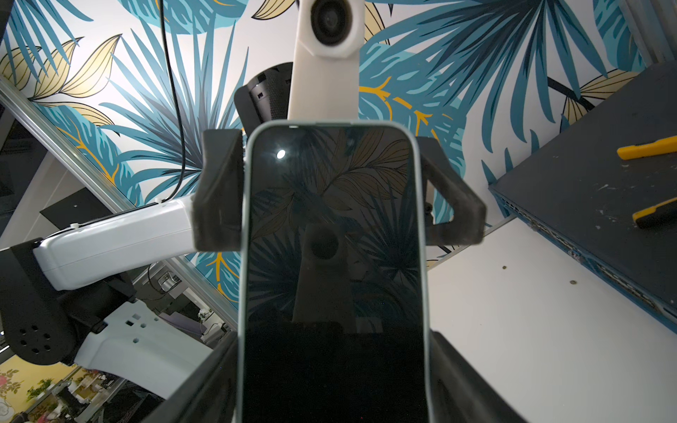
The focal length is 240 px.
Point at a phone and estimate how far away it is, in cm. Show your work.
Pixel: (332, 359)
Edge pixels: (241, 271), (424, 270)
Span in pixels = √((424 - 241)² + (271 - 270)²) = 183 px
Real span ≈ 6.8 cm
Distance from the camera = focal length × real span / span in pixels = 240 × 6.8 / 183 = 8.9 cm
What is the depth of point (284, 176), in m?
0.091
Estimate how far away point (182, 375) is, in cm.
28.3
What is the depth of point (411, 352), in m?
0.084
